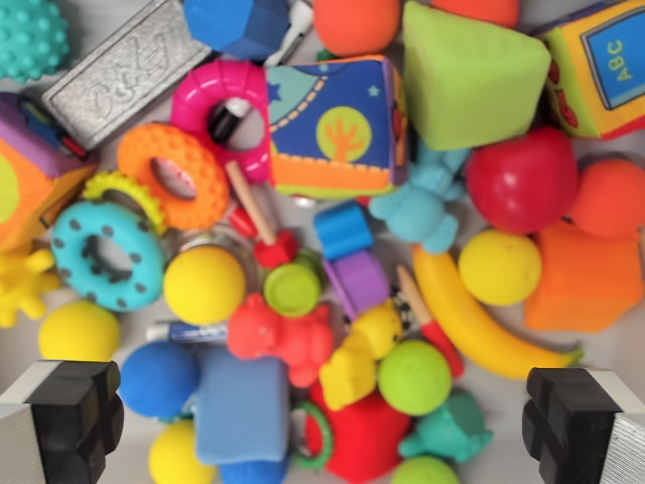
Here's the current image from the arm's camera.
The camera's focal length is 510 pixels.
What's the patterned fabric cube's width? around 9.1 cm
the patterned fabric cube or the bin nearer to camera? the patterned fabric cube
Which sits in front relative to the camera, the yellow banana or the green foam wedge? the green foam wedge
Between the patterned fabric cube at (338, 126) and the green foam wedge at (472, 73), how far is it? around 8.8 cm
